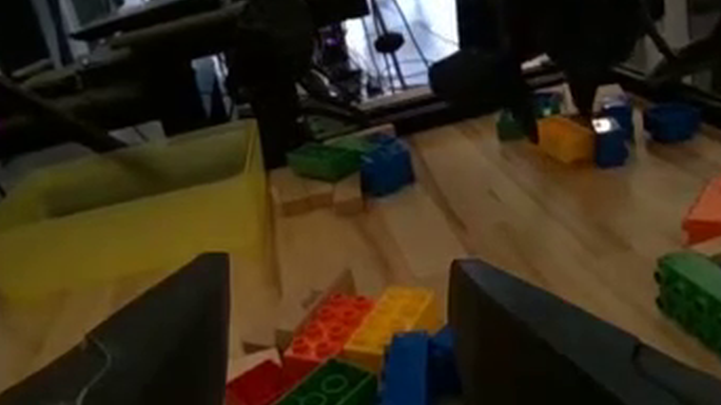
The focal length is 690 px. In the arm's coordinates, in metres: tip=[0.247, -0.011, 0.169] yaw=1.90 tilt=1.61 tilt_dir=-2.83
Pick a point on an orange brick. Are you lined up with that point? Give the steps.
Orange brick: pixel (713, 220)
Going straight down, the gripper lands: below the picture
Error right in the picture: about 0.203 m
Error up in the picture: about 0.263 m
Picture right, in the arm's axes = (cos(yaw), sin(yaw)) = (cos(1.90), sin(1.90)) = (-0.323, 0.946)
Picture up, in the arm's axes = (-sin(yaw), cos(yaw)) = (-0.946, -0.323)
Move = error right * picture right + error up * picture up = 0.203 * (-0.323, 0.946) + 0.263 * (-0.946, -0.323) = (-0.314, 0.107) m
Target = tip + move = (0.247, -0.011) + (-0.314, 0.107) = (-0.067, 0.096) m
Length of the move = sqrt((-0.314)^2 + 0.107^2) = 0.332 m
Lined up (within 0.02 m)? 0.332 >= 0.02, so no
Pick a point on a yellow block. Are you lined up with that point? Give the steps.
Yellow block: pixel (405, 311)
Going straight down, the gripper lands: below the picture
Error right in the picture: about 0.021 m
Error up in the picture: about 0.258 m
Picture right, in the arm's axes = (cos(yaw), sin(yaw)) = (cos(1.90), sin(1.90)) = (-0.323, 0.946)
Picture up, in the arm's axes = (-sin(yaw), cos(yaw)) = (-0.946, -0.323)
Move = error right * picture right + error up * picture up = 0.021 * (-0.323, 0.946) + 0.258 * (-0.946, -0.323) = (-0.251, -0.063) m
Target = tip + move = (0.247, -0.011) + (-0.251, -0.063) = (-0.004, -0.074) m
Length of the move = sqrt((-0.251)^2 + (-0.063)^2) = 0.259 m
Lined up (within 0.02 m)? 0.259 >= 0.02, so no
